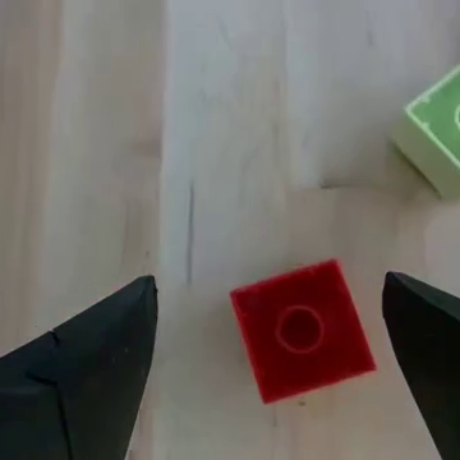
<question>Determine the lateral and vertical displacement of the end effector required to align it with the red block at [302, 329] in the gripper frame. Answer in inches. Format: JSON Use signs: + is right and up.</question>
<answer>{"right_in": 0.3, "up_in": -0.4}</answer>
